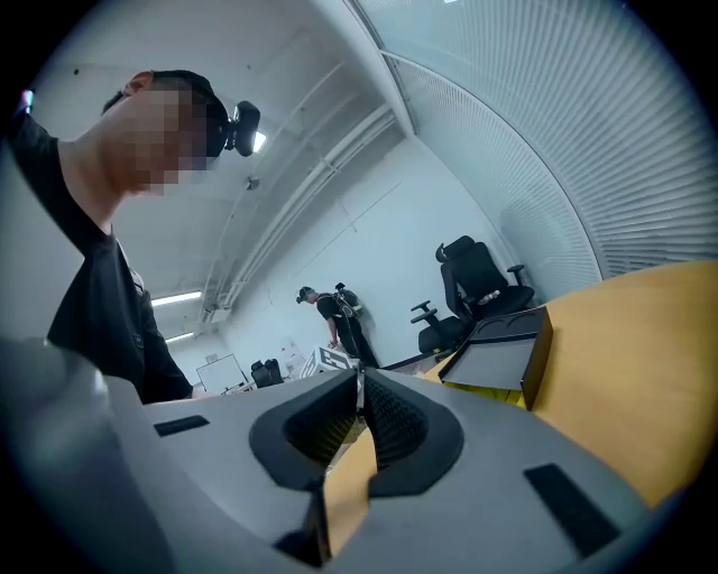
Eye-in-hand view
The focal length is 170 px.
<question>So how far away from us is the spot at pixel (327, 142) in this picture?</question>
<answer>Around 2.04 meters.</answer>
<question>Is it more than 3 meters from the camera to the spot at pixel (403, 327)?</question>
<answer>No.</answer>
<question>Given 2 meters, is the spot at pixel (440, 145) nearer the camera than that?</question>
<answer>Yes.</answer>
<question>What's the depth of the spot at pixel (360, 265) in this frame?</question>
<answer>Around 2.32 meters.</answer>
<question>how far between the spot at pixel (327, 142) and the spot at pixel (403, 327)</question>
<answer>Around 2.86 meters.</answer>
